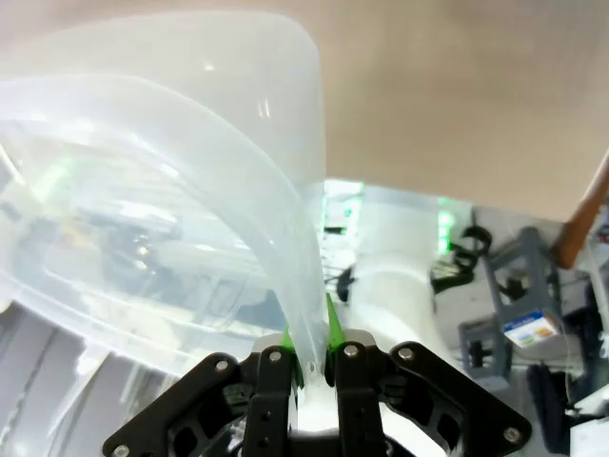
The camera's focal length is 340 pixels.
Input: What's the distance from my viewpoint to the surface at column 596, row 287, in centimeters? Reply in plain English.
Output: Looking through the camera, the surface at column 596, row 287 is about 117 centimeters away.
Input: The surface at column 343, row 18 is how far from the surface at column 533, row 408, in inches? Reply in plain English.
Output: The surface at column 343, row 18 lies at a distance from the surface at column 533, row 408 of about 99 inches.
